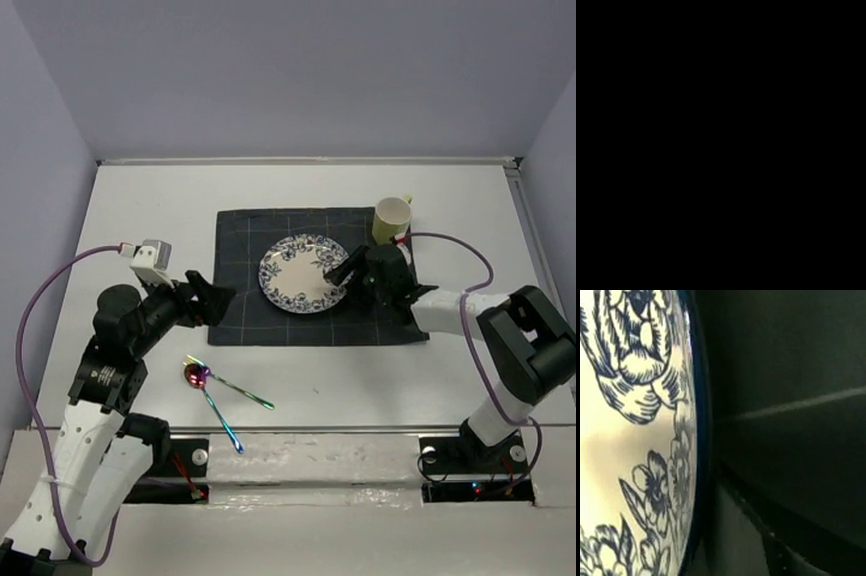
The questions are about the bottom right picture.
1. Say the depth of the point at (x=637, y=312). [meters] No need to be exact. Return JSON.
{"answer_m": 0.15}
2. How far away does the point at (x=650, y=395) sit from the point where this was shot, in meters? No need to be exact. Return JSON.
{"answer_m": 0.16}
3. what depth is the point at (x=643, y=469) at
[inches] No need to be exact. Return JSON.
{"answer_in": 7}
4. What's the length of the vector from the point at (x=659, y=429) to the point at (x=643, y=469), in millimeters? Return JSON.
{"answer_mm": 18}
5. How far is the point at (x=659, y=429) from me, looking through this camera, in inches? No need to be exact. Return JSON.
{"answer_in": 6}
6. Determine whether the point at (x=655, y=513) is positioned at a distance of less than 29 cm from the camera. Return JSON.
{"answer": true}
